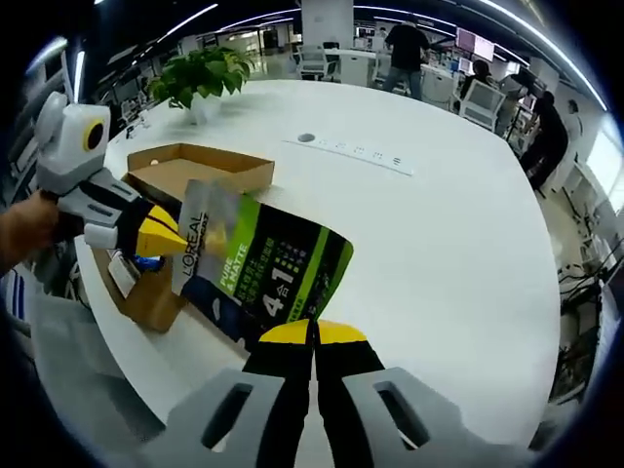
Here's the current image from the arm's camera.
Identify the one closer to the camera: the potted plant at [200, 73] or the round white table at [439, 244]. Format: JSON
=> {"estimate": "round white table"}
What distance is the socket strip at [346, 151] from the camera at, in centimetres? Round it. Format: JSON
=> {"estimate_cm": 41}
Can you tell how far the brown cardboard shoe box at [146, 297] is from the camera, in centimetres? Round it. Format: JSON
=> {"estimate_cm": 16}
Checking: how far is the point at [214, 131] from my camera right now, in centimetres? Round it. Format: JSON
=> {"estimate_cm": 53}
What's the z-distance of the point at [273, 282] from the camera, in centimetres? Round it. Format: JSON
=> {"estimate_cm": 14}
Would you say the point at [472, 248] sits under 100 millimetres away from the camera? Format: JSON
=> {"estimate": false}
